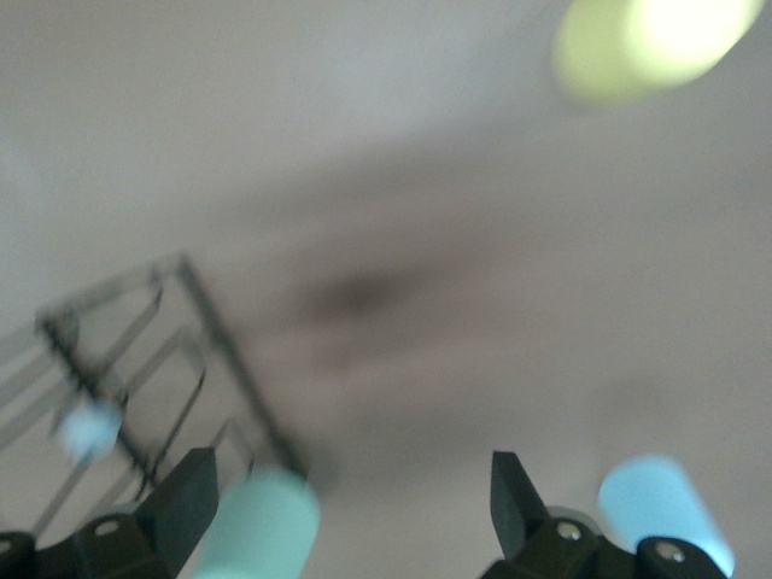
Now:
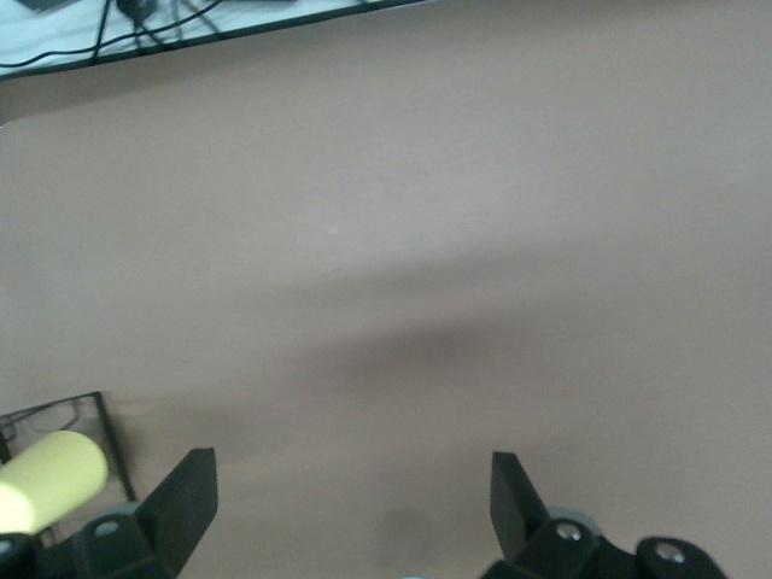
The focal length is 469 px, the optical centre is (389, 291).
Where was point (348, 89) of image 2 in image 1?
out of view
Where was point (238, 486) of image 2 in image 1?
[400, 377]
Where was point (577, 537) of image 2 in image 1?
on the gripper
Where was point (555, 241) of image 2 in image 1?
out of view
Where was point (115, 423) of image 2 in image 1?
[212, 311]
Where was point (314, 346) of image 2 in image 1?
[508, 154]
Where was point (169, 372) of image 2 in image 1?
[281, 224]
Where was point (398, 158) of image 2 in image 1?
out of view
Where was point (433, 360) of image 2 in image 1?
[700, 153]
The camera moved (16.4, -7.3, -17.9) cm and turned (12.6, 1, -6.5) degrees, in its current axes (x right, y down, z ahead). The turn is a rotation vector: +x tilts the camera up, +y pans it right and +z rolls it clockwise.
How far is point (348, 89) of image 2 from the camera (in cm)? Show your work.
Match in image 1: out of view, so can't triangulate
Depth by eye ≈ 47.9 cm
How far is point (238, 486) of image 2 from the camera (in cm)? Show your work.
Match in image 1: (400, 377)
Lens distortion: small
With the camera's turn undone = (400, 377) rotated by (-12.6, -1, 6.5) degrees = (376, 490)
Parallax in x = 376 - 238 = 138 px
Pixels from centre = 376 - 389 = -13 px
Depth = (focal length · move right - pixels from centre · move ahead) / parallax = (469 · 16.4 - (-13) · (-17.9)) / 138 = (7691.6 - 232.7) / 138 = 7458.9 / 138 = 54.0 cm
